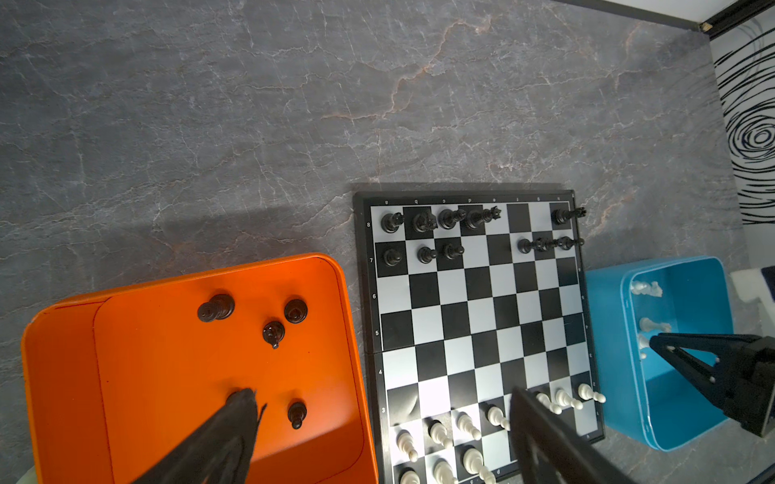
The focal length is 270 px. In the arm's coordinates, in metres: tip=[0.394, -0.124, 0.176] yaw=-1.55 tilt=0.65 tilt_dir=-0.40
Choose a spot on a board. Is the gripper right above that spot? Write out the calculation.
Board: pixel (477, 323)
Spot straight below the gripper: (329, 327)
Error right in the picture ≈ 0.151 m
Error up in the picture ≈ -0.002 m
Picture right, in the arm's axes = (cos(yaw), sin(yaw)) = (cos(-1.55), sin(-1.55)) = (0.021, -1.000)
Picture up, in the arm's axes = (-sin(yaw), cos(yaw)) = (1.000, 0.021)
Move = error right × picture right + error up × picture up = 0.151 × (0.021, -1.000) + (-0.002) × (1.000, 0.021) = (0.001, -0.151) m
New position = tip + move = (0.394, -0.124) + (0.001, -0.151) = (0.395, -0.275) m
Length of the move = √(0.001² + (-0.151)²) = 0.151 m
Lined up (within 0.02 m)? 0.151 ≥ 0.02, so no
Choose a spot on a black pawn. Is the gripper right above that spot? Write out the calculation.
Black pawn: pixel (426, 254)
Spot straight below the gripper: (329, 327)
Error right in the picture ≈ 0.088 m
Error up in the picture ≈ 0.063 m
Picture right, in the arm's axes = (cos(yaw), sin(yaw)) = (cos(-1.55), sin(-1.55)) = (0.021, -1.000)
Picture up, in the arm's axes = (-sin(yaw), cos(yaw)) = (1.000, 0.021)
Move = error right × picture right + error up × picture up = 0.088 × (0.021, -1.000) + 0.063 × (1.000, 0.021) = (0.065, -0.087) m
New position = tip + move = (0.394, -0.124) + (0.065, -0.087) = (0.459, -0.211) m
Length of the move = √(0.065² + (-0.087)²) = 0.109 m
Lined up (within 0.02 m)? 0.109 ≥ 0.02, so no
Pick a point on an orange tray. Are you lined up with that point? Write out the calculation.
Orange tray: pixel (133, 370)
Spot straight below the gripper: (329, 327)
Error right in the picture ≈ -0.148 m
Error up in the picture ≈ -0.023 m
Picture right, in the arm's axes = (cos(yaw), sin(yaw)) = (cos(-1.55), sin(-1.55)) = (0.021, -1.000)
Picture up, in the arm's axes = (-sin(yaw), cos(yaw)) = (1.000, 0.021)
Move = error right × picture right + error up × picture up = -0.148 × (0.021, -1.000) + (-0.023) × (1.000, 0.021) = (-0.026, 0.148) m
New position = tip + move = (0.394, -0.124) + (-0.026, 0.148) = (0.368, 0.024) m
Length of the move = √((-0.026)² + 0.148²) = 0.150 m
Lined up (within 0.02 m)? 0.150 ≥ 0.02, so no
